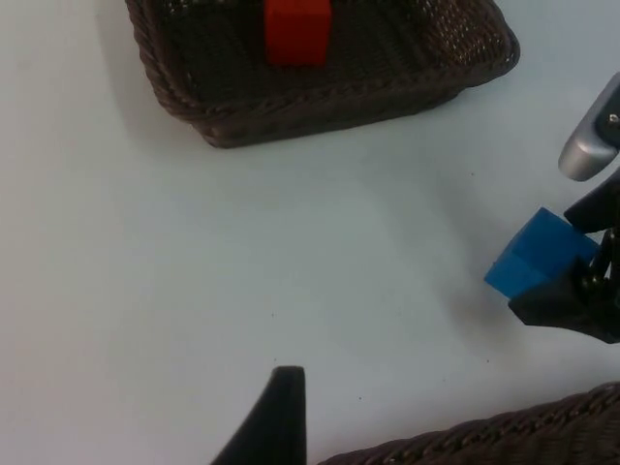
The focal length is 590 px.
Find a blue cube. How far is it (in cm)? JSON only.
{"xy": [545, 247], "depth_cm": 41.8}
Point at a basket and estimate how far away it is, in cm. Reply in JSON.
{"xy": [403, 57], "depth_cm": 54.1}
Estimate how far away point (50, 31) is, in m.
0.516
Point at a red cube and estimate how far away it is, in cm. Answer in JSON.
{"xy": [297, 24], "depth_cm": 47.1}
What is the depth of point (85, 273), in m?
0.413
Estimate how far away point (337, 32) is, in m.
0.545
